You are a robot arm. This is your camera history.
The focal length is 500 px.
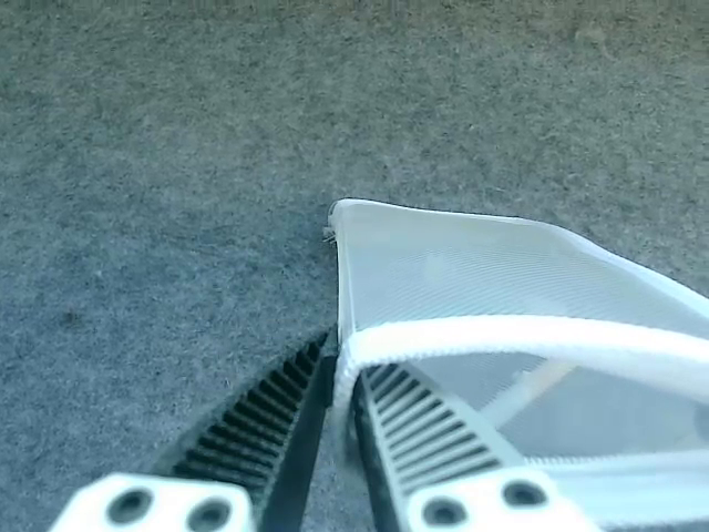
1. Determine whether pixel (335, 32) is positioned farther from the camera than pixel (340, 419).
Yes
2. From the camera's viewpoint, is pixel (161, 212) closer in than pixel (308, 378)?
No
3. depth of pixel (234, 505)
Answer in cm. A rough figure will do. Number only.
7
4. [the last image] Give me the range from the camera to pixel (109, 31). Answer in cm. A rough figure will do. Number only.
37
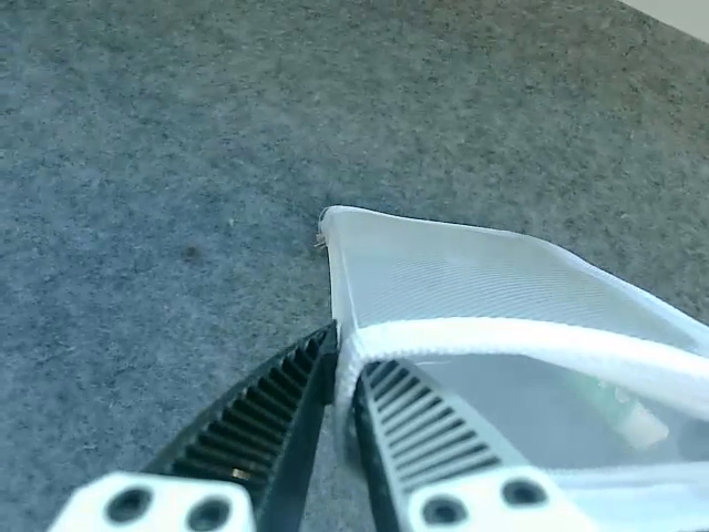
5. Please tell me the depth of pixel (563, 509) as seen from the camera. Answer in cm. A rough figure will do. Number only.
7
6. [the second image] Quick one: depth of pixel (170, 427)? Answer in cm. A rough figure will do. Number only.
26
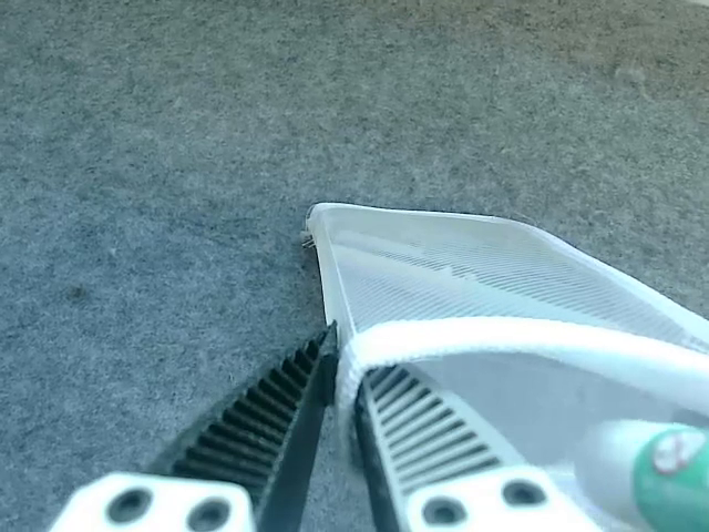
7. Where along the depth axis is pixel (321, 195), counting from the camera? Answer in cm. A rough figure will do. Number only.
32
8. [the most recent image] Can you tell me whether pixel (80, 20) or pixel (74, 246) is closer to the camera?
pixel (74, 246)
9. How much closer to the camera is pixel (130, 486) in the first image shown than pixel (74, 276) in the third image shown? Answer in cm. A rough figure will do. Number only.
21
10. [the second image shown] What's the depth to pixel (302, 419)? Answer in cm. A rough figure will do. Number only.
11
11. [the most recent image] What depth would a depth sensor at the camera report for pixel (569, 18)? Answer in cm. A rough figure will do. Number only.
39
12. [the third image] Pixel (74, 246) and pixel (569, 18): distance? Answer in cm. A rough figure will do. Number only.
39
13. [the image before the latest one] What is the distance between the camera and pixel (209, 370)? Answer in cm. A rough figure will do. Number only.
27
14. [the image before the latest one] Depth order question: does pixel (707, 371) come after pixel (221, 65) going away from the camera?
No
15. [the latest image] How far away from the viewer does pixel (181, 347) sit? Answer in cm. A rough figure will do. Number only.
28
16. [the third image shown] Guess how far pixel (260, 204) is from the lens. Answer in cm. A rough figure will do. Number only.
31
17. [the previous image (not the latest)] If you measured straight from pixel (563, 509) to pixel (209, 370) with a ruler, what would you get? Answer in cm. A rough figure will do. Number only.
23
